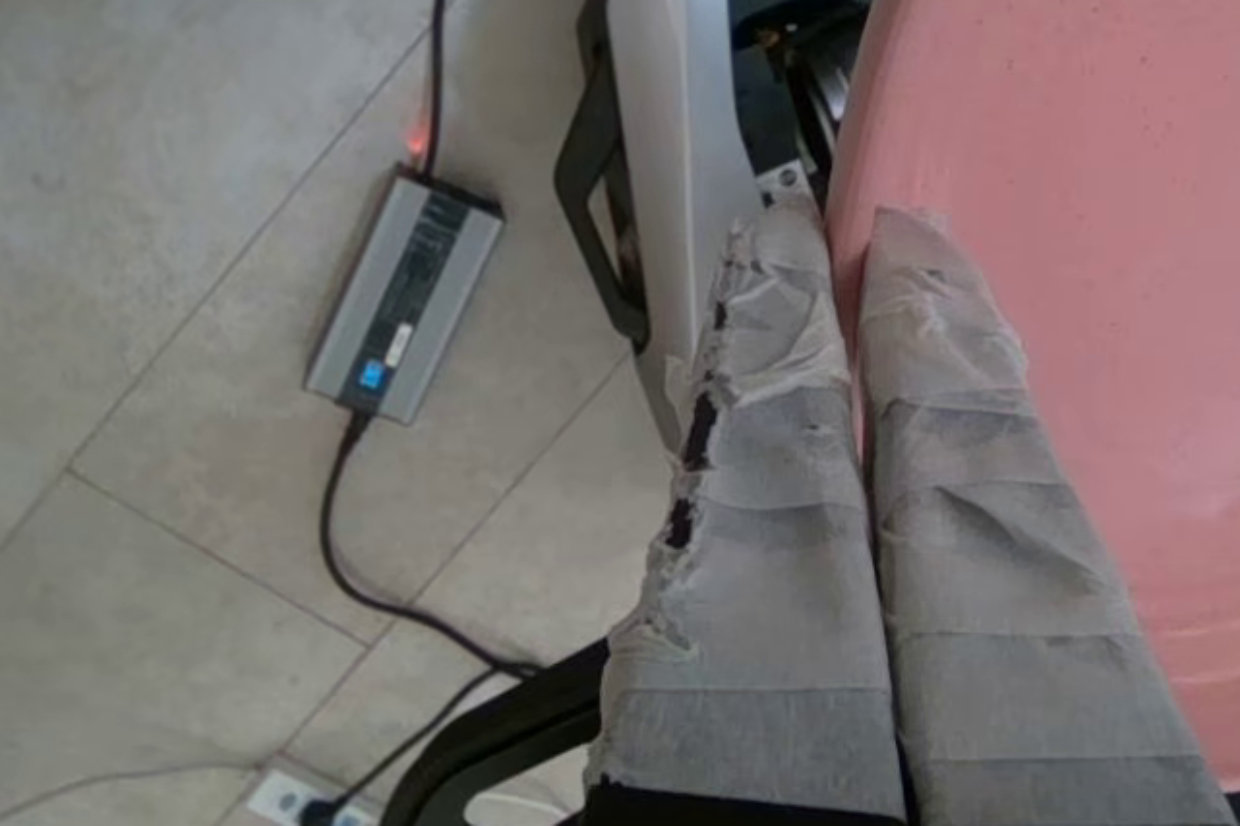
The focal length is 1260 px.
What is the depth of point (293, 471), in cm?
115.9
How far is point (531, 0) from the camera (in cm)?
107.1
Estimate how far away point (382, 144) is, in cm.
108.0
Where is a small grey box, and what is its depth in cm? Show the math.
Pixel: (430, 242)
Endpoints: (354, 411), (453, 189)
Size in pixels = √((453 - 354)² + (411 - 189)²) = 243 px
True size ≈ 21.7 cm
Distance = focal length × true size / size in pixels = 1260 × 21.7 / 243 = 112.5 cm
